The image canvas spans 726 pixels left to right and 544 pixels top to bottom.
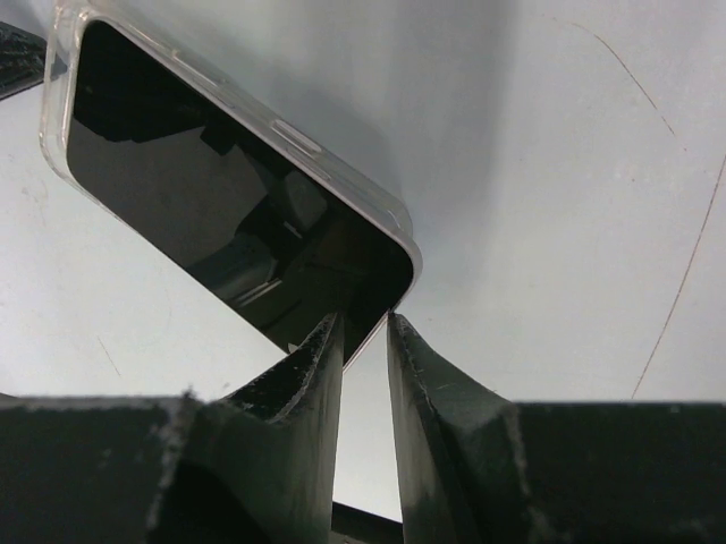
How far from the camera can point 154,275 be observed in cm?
21.9

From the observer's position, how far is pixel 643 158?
0.132 metres

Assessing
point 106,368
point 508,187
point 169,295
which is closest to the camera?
point 508,187

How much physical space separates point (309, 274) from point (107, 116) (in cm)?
9.5

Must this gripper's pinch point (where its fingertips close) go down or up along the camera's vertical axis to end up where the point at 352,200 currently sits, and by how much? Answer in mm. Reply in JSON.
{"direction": "up", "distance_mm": 39}

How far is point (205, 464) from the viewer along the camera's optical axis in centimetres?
3.6

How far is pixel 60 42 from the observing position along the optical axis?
0.576ft

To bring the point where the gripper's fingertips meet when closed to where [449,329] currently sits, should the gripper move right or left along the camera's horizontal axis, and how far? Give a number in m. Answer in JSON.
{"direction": "right", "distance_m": 0.035}

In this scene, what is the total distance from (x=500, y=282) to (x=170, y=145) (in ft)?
0.423

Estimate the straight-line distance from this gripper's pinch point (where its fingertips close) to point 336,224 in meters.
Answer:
0.032

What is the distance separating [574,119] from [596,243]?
0.131 ft

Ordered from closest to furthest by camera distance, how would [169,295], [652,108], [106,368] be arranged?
[652,108] → [169,295] → [106,368]

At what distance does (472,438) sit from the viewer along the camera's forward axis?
0.044m

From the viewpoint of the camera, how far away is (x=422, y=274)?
0.559 ft

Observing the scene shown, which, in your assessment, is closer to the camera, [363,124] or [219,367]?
[363,124]

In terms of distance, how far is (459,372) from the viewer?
0.096 meters

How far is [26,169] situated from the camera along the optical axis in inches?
8.64

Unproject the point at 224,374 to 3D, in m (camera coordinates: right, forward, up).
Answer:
(-0.071, 0.229, -0.056)

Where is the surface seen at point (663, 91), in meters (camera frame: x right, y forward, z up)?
(0.083, 0.124, 0.048)

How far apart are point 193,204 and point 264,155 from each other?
3.8 centimetres

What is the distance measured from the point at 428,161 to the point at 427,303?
5.4cm

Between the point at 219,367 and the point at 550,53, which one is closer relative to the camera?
the point at 550,53

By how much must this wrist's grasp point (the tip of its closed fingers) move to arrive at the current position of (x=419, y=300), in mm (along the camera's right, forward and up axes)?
(23, 26, 3)

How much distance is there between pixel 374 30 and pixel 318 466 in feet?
0.419

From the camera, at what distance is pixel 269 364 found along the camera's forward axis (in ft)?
0.708

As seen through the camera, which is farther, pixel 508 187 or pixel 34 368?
pixel 34 368

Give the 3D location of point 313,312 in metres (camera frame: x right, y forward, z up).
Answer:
(-0.019, 0.173, -0.018)
